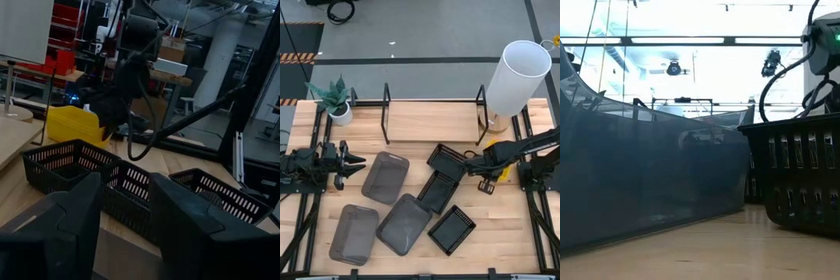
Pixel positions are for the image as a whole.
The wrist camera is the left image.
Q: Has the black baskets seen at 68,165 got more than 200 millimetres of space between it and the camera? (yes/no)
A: Yes
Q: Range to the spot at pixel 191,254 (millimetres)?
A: 69 millimetres
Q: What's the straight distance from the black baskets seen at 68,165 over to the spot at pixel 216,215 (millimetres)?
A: 477 millimetres
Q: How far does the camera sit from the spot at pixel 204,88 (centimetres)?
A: 455.5 centimetres
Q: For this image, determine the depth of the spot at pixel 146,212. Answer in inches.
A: 14.2 inches
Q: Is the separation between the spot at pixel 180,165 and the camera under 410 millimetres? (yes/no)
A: No
